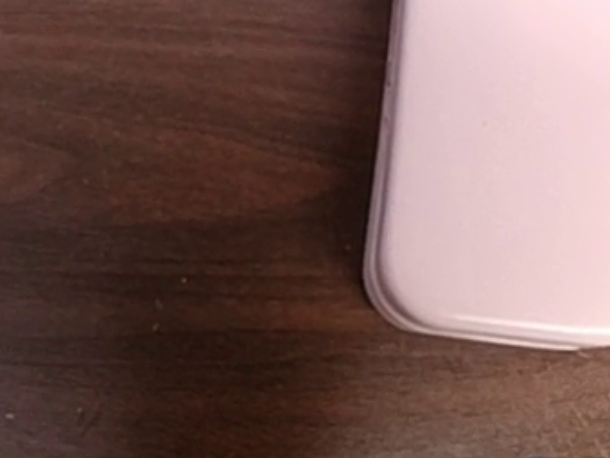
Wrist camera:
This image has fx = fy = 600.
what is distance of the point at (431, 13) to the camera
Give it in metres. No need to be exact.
0.14 metres.
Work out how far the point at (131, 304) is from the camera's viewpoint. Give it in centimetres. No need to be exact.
15 centimetres.
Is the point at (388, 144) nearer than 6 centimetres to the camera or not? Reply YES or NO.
NO.
